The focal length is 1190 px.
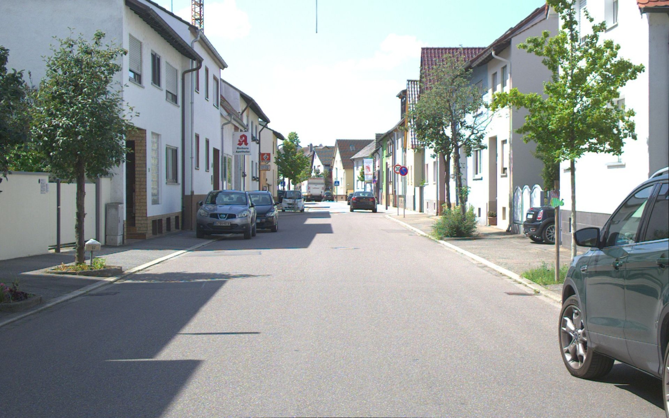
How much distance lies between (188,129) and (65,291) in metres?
25.1

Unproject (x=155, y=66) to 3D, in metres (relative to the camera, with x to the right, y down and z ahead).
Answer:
(-5.30, -4.12, 35.84)

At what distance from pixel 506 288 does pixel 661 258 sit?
1177cm

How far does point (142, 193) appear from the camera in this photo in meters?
36.9

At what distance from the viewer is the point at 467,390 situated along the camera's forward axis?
9.25 meters

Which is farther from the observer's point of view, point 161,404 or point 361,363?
point 361,363

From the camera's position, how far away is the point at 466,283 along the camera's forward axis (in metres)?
20.4

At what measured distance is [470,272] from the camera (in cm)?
2326

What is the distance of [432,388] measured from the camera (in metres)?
9.36

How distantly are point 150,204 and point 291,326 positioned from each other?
23310 mm

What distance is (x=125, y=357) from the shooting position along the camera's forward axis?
11.1m

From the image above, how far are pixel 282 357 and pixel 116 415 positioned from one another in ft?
9.83

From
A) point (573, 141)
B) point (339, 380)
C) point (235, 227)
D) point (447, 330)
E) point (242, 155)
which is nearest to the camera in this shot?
point (339, 380)

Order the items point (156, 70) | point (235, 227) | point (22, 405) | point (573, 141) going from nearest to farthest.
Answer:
1. point (22, 405)
2. point (573, 141)
3. point (156, 70)
4. point (235, 227)

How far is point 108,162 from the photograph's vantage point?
72.1ft

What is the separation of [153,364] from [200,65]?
34205 millimetres

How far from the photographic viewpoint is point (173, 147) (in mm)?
39269

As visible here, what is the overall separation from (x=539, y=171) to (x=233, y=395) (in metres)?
33.9

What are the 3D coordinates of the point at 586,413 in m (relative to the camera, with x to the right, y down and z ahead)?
(1.77, 1.45, 8.31)

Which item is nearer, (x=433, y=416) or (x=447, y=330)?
(x=433, y=416)

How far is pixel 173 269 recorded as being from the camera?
2383 centimetres

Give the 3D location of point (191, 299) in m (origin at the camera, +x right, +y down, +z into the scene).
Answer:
(-2.01, 1.34, 17.06)
